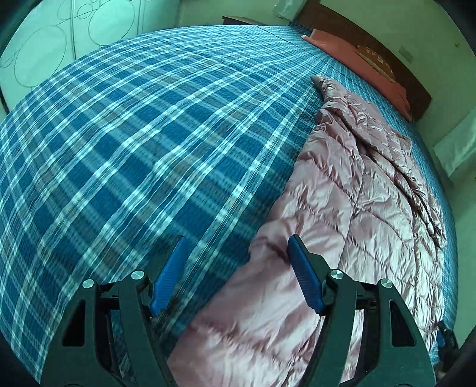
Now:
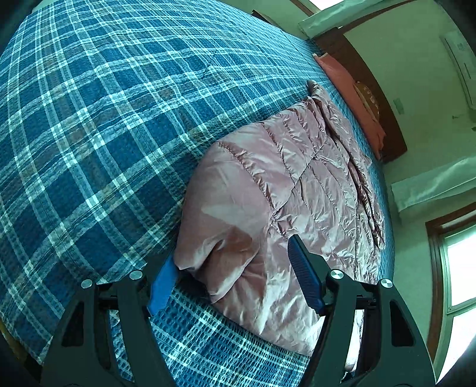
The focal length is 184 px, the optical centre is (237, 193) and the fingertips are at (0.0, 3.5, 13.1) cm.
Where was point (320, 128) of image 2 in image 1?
[353, 156]
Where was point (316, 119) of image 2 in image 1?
[343, 145]
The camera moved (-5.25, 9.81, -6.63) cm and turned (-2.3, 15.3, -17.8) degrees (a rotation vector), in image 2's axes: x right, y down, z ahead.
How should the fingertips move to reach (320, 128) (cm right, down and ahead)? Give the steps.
In image 1: (353, 156)
Lens distortion: too large to triangulate
Depth by eye ~ 28.1 cm
Right of the camera ~ 14.4 cm
Down from the camera ~ -11.2 cm
Offset = (right, down, depth) - fingertips = (14.4, -11.2, 28.1) - (0.0, 3.5, 13.1) = (14.4, -14.7, 15.0) cm
Between the fingers? no
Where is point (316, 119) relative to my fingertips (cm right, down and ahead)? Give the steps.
In image 1: (343, 145)
Lens distortion: too large to triangulate
Depth by eye ~ 28.3 cm
Right of the camera ~ 14.0 cm
Down from the camera ~ -12.9 cm
Offset = (right, down, depth) - fingertips = (14.0, -12.9, 28.3) - (0.0, 3.5, 13.1) = (14.0, -16.4, 15.2) cm
Between the fingers? no
